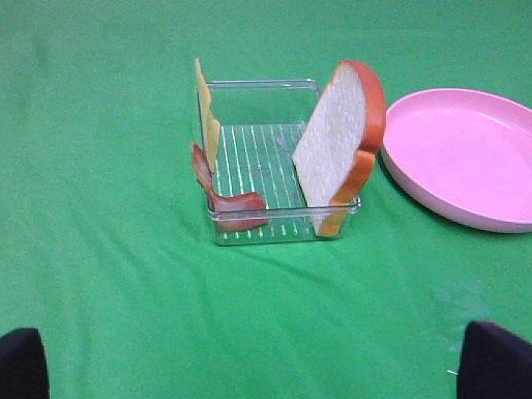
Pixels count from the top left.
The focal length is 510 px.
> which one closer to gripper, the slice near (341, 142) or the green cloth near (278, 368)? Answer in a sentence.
The answer is the green cloth.
